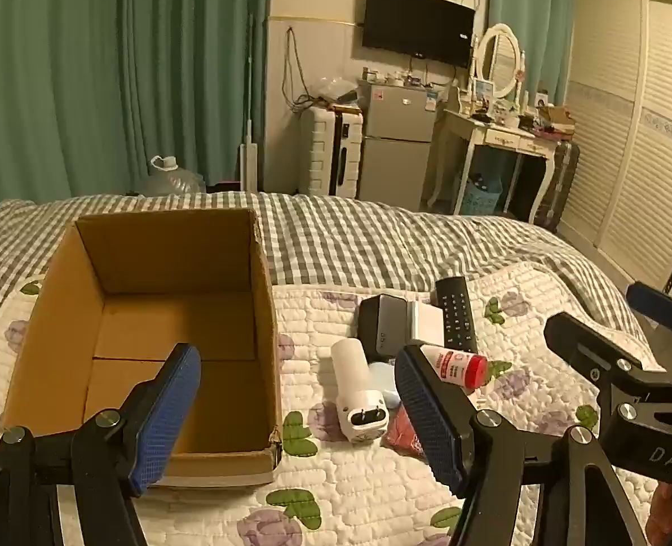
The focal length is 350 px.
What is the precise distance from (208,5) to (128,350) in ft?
6.714

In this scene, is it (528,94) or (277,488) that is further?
(528,94)

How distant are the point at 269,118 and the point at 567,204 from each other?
7.044 ft

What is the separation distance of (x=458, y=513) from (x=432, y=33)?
224.8 centimetres

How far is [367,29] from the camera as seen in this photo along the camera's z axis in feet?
5.379

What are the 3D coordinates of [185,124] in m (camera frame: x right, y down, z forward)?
(-0.912, -0.920, 1.853)

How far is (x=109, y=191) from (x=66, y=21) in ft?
3.309

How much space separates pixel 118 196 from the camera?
49.3cm

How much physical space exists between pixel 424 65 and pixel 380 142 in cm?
69.4

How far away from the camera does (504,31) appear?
1.647m

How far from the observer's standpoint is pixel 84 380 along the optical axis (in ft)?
0.820

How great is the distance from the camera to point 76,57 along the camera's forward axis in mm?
1015

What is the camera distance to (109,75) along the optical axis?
55.64 inches

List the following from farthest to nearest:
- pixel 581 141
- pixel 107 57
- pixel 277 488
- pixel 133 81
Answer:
pixel 581 141, pixel 133 81, pixel 107 57, pixel 277 488

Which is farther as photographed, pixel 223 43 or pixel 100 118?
pixel 223 43

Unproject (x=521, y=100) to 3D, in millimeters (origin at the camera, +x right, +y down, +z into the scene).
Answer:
(1323, -1163, 1942)

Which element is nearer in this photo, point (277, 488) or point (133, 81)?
point (277, 488)

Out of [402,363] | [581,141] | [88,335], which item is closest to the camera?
[402,363]

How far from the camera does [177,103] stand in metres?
1.781

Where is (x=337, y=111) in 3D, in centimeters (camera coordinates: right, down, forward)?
(2.5, -80.1, 160.4)

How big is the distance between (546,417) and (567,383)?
52 millimetres

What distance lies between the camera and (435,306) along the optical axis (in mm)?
438

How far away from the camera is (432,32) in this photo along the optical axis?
5.511 feet
